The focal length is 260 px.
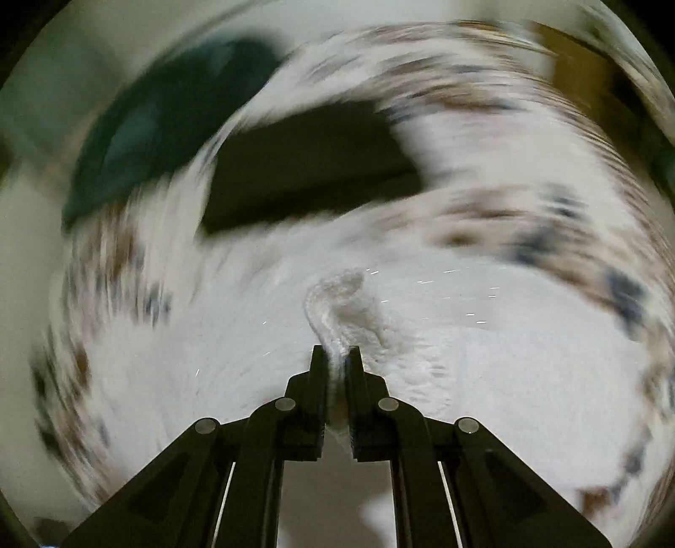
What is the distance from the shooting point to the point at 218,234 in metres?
0.300

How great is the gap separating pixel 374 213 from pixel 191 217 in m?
0.272

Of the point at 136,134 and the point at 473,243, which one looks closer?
the point at 473,243

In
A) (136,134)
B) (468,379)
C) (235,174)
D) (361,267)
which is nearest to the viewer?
(468,379)

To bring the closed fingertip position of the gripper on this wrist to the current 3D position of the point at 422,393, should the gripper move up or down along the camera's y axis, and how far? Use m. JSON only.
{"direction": "down", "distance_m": 0.041}

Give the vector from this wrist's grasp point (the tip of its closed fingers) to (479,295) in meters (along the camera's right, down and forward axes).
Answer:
(0.114, -0.028, 0.055)

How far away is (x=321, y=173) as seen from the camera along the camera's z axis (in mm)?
262

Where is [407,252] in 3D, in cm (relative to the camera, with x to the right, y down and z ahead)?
(6.3, -2.8, 21.7)

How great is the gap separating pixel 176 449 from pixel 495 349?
0.201 m

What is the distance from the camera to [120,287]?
33.6cm

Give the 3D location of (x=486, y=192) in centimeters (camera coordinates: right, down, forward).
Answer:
(15.3, -9.3, 21.7)

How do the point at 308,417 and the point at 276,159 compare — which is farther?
the point at 276,159

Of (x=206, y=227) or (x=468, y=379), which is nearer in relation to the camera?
(x=468, y=379)

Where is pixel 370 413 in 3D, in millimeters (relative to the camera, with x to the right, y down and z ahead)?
(11, 40, 73)

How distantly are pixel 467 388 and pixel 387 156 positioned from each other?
0.237 metres

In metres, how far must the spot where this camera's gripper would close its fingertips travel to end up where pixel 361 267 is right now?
0.111

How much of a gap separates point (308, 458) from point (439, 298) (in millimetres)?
164

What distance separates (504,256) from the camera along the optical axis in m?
0.190

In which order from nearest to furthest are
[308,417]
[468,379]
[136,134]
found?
[308,417]
[468,379]
[136,134]

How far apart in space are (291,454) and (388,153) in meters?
0.280

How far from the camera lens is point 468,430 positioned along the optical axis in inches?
2.41

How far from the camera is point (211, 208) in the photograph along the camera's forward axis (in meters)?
0.299

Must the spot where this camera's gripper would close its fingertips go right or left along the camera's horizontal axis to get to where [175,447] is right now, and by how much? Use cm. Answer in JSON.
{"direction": "left", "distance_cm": 4.5}

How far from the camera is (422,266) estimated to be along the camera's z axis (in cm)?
20.8

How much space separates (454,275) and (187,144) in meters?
0.588

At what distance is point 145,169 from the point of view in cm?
46.1

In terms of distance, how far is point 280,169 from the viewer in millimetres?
276
